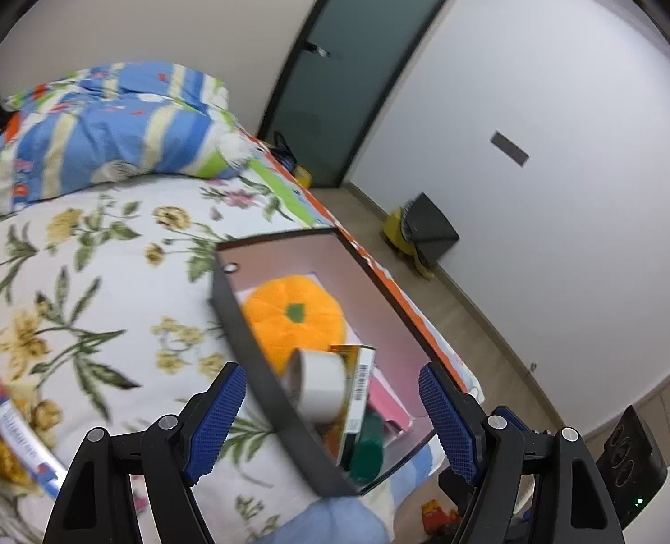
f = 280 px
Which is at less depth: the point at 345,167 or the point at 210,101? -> The point at 210,101
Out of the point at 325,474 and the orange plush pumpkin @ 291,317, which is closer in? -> The point at 325,474
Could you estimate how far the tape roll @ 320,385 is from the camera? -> Around 251 mm
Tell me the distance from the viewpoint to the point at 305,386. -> Around 244 mm
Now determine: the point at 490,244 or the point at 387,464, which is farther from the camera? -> The point at 490,244
